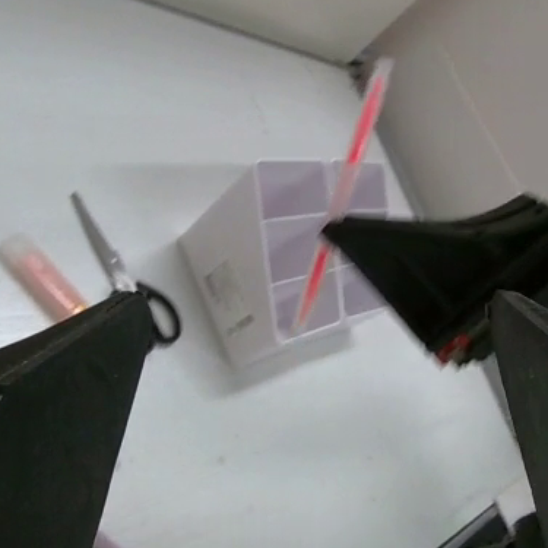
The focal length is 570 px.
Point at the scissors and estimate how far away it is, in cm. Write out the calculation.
Location: (164, 335)
Opposite edges: (73, 207), (176, 340)
Apparent size = √((176 - 73)² + (340 - 207)²) = 168 px
True size ≈ 14.6 cm
Depth = focal length · true size / apparent size = 570 · 14.6 / 168 = 49.5 cm
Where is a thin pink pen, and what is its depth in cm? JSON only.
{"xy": [361, 136], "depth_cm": 29.6}
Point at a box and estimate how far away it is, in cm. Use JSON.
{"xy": [252, 246], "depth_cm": 48.8}
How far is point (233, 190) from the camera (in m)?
0.50
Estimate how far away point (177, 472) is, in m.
0.45
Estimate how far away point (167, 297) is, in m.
0.52
